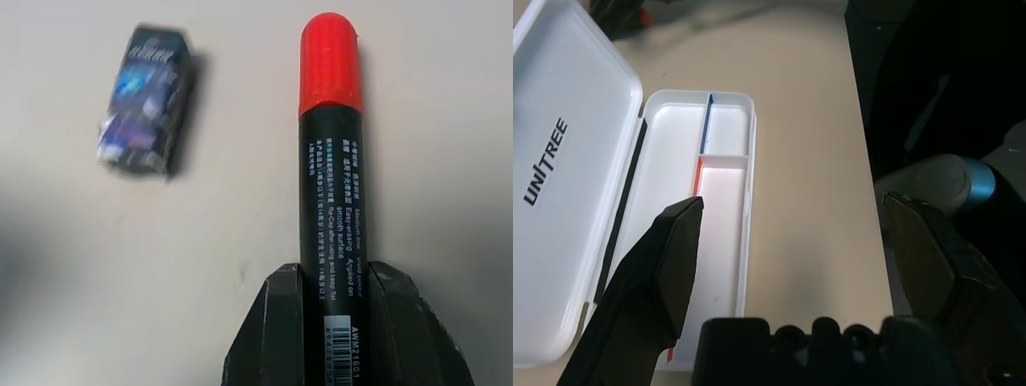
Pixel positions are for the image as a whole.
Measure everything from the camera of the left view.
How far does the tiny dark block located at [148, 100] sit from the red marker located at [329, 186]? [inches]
roughly 2 in

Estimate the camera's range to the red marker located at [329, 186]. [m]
roughly 0.12 m

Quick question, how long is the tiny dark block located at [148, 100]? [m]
roughly 0.05 m

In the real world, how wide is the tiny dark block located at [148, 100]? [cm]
roughly 2 cm

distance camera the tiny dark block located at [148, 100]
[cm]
roughly 13 cm

